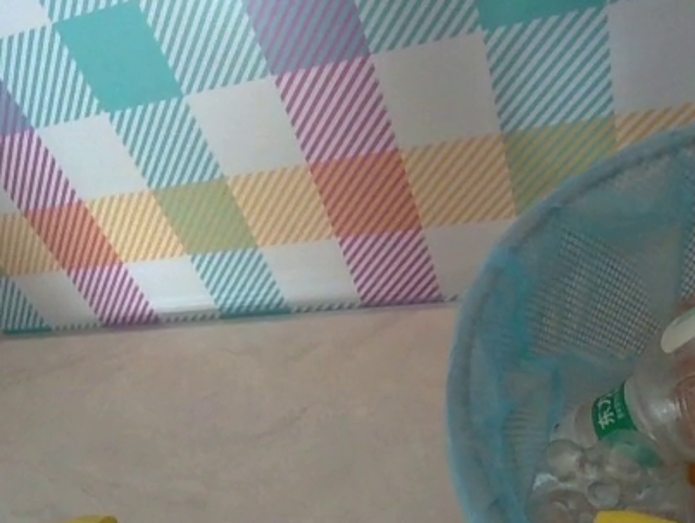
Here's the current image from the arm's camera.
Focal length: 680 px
Operator: Looking at this photo, what's the depth of pixel <644, 228>?
Robot: About 30.2 cm
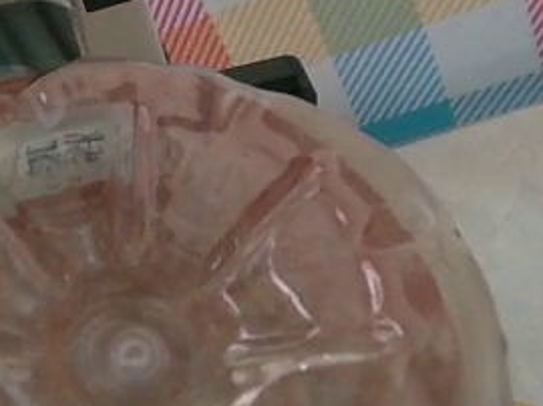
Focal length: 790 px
Operator: Looking at this photo, what's the depth of pixel <198, 400>?
Robot: About 7.0 cm
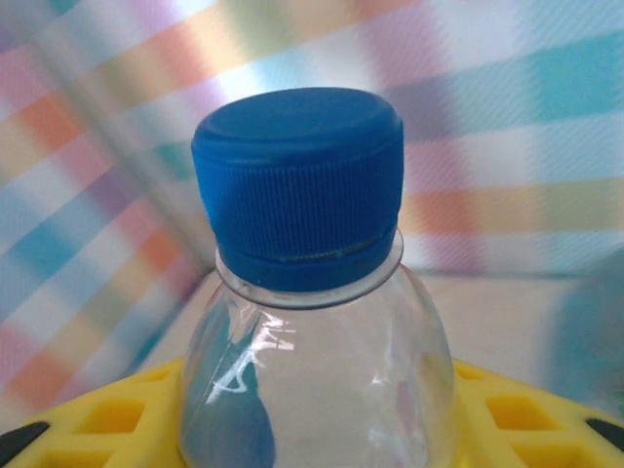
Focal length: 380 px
Operator: Looking at this photo, what's the depth of the blue cap at <297, 186>?
Robot: About 6.2 cm
